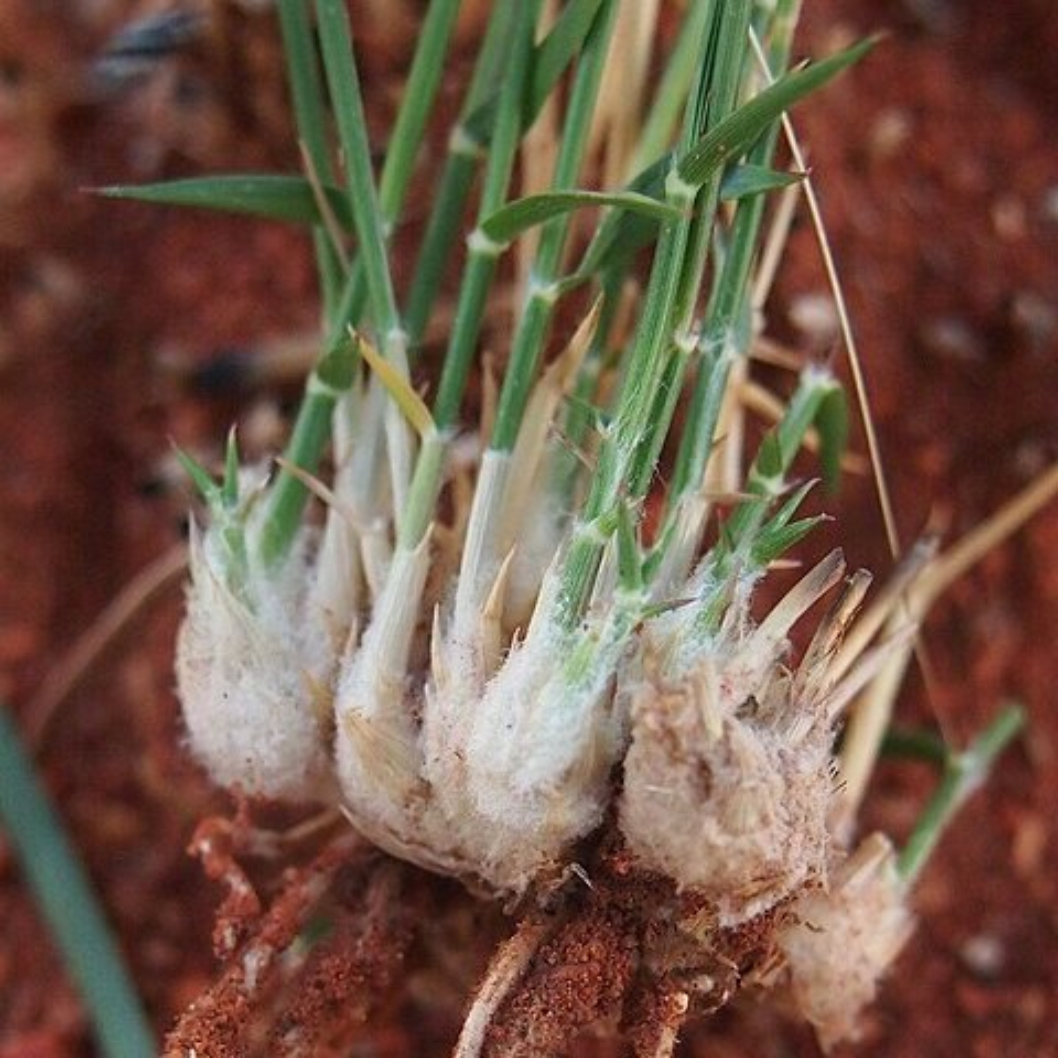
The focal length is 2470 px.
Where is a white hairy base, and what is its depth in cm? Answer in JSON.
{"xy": [252, 677], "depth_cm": 14.3}
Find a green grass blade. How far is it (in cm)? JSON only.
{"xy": [241, 197], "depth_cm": 14.8}
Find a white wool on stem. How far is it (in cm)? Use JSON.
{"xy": [730, 761], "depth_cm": 12.8}
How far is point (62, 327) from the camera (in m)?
0.199
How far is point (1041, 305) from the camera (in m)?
0.193
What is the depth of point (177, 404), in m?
0.193
